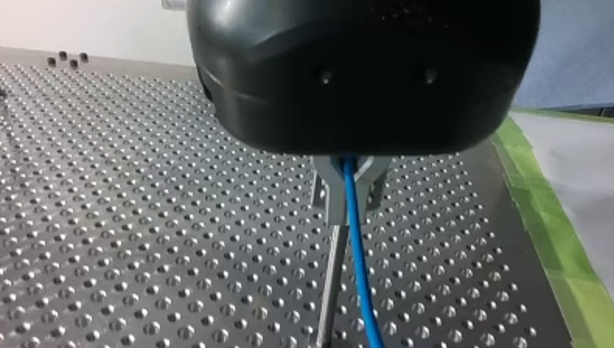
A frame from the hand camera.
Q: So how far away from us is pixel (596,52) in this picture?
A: I'd estimate 743 mm.
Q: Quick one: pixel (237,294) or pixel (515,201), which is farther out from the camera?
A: Pixel (515,201) sits farther back.
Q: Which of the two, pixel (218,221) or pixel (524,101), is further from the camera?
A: Pixel (524,101) is deeper.
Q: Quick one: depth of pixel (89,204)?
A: It's about 373 mm away.
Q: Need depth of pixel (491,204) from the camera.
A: Close to 420 mm.
